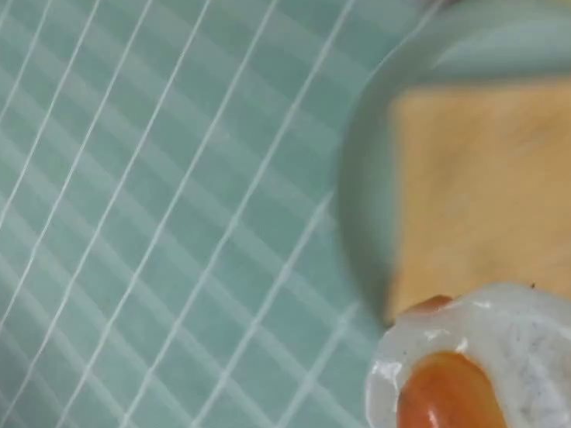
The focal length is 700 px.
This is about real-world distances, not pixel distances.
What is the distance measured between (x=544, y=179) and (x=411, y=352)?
0.563 feet

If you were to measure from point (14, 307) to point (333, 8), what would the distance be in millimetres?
345

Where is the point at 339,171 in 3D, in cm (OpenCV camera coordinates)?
(2.9, -2.3, 38.0)

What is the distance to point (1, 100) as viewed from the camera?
0.61 metres

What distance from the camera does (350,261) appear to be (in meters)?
0.36

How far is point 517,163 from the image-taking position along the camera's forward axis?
29.5cm

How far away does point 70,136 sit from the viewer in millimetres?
550

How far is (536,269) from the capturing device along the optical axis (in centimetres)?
28.0

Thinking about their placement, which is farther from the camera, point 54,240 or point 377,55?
point 54,240

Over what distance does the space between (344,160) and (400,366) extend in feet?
0.81

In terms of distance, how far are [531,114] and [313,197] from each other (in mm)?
143

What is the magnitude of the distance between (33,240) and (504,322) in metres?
0.50

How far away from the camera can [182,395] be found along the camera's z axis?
45.3 cm

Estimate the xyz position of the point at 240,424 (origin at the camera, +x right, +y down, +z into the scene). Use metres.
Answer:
(-0.026, 0.125, 0.420)

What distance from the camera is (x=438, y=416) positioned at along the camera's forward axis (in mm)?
128

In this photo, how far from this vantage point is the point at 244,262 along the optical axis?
43.1cm

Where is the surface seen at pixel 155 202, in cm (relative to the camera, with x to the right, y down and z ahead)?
(-8.6, -0.7, 48.6)

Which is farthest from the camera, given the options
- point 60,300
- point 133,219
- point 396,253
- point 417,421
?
point 60,300

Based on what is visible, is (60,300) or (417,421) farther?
(60,300)

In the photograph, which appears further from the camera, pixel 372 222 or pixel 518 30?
pixel 372 222

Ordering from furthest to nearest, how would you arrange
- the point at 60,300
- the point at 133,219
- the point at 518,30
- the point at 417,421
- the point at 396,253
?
the point at 60,300 → the point at 133,219 → the point at 396,253 → the point at 518,30 → the point at 417,421

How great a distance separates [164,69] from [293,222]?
6.17 inches

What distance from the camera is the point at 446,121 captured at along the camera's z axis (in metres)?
0.32
